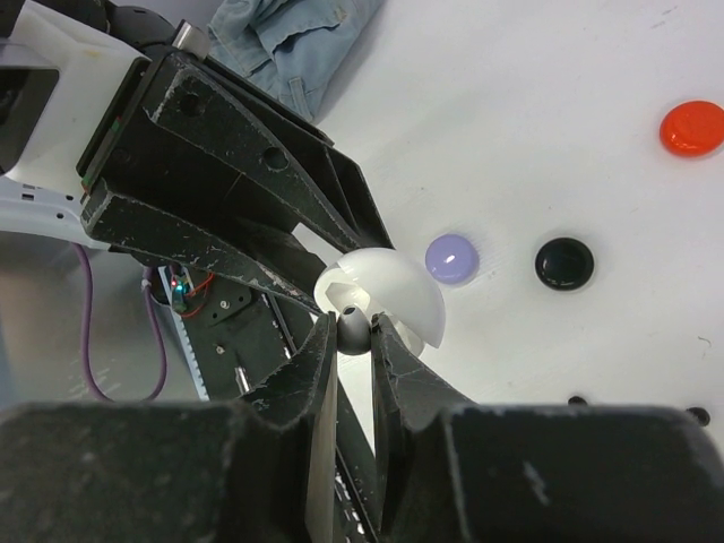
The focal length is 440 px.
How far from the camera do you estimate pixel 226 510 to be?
0.03 metres

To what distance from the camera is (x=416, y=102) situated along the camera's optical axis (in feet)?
1.60

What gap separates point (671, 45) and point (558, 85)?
0.328 feet

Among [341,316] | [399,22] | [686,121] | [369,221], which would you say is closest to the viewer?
[341,316]

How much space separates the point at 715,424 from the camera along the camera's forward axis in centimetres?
34.6

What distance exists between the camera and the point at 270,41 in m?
0.52

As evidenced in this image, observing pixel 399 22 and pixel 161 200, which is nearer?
pixel 161 200

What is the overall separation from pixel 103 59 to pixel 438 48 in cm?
43.1

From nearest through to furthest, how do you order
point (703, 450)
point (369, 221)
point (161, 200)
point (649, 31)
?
point (703, 450), point (161, 200), point (369, 221), point (649, 31)

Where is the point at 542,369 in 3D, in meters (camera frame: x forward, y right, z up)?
(0.397, 0.163, -0.087)

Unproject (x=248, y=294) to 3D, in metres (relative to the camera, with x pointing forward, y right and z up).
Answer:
(0.506, -0.130, -0.025)

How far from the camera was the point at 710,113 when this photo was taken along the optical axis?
14.63 inches

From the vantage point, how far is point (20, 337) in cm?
64.1

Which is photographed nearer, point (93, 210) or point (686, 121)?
point (93, 210)

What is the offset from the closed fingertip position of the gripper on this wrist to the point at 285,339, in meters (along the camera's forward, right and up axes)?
(0.343, -0.083, -0.058)

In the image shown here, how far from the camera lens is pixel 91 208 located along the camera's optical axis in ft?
0.49

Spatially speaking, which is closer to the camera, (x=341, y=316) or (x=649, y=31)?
(x=341, y=316)

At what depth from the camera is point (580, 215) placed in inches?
16.10

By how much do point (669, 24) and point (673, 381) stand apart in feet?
1.08

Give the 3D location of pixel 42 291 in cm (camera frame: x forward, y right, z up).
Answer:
(64.3, -47.0, -2.7)

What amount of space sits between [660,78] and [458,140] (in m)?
0.19

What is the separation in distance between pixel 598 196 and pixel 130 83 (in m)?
0.40

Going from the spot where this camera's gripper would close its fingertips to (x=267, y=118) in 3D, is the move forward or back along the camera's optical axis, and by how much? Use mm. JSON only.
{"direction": "forward", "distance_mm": 27}

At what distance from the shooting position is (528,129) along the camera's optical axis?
0.44 meters

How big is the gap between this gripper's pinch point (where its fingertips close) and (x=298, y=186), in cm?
5.5

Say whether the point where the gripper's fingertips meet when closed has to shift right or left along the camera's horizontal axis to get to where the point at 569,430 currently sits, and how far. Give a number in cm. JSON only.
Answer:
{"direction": "right", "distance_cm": 1.7}

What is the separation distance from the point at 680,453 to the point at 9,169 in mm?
188
